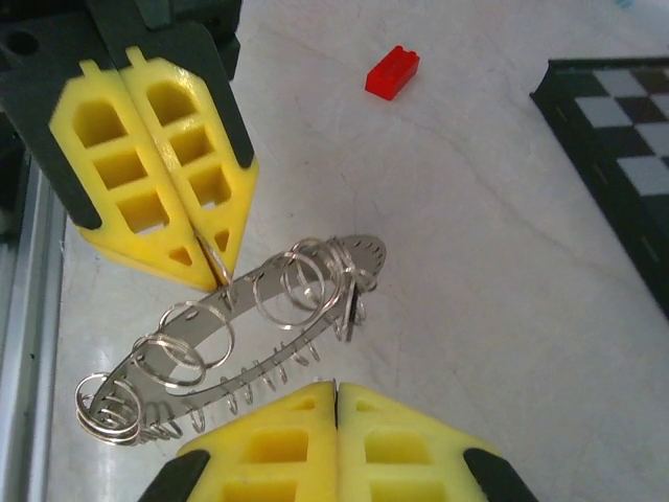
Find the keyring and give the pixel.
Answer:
[204,317]

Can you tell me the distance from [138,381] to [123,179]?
0.204 feet

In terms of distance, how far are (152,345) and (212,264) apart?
0.031 m

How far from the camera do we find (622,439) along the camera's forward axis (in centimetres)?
26.3

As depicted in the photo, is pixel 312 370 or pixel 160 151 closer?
pixel 160 151

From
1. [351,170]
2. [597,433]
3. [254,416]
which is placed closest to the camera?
[254,416]

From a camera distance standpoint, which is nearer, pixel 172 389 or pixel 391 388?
pixel 172 389

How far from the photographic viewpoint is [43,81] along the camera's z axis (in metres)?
0.092

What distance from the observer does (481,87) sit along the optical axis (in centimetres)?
45.1

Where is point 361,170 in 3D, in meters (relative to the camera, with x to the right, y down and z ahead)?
(0.028, -0.074, 0.372)

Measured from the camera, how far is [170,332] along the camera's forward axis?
0.395 feet

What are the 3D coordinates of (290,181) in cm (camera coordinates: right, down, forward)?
(-3.5, -6.2, 36.0)

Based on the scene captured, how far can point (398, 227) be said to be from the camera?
34.1 centimetres

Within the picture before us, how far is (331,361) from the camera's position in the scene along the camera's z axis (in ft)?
0.910

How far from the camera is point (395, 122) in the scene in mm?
411

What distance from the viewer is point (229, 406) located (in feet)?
0.843

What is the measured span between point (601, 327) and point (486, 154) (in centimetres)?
18.4

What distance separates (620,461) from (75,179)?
1.070 feet
